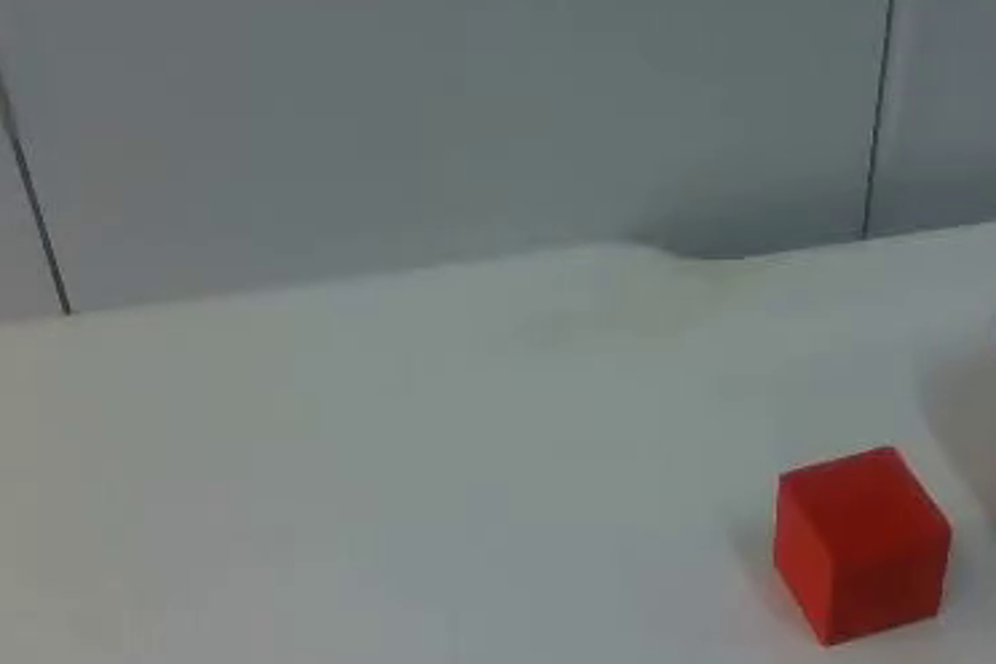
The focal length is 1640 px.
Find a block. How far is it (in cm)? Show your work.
Position in the image: (863, 536)
Opposite edges: (838, 460), (885, 628)
Span in pixels = sqrt((885 - 838)^2 + (628 - 460)^2) = 174 px
Actual span: about 6.4 cm
Distance from the camera = focal length * actual span / span in pixels = 1640 * 6.4 / 174 = 60.3 cm
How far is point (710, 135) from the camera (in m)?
0.786
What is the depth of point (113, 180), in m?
0.739
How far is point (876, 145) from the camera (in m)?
0.809
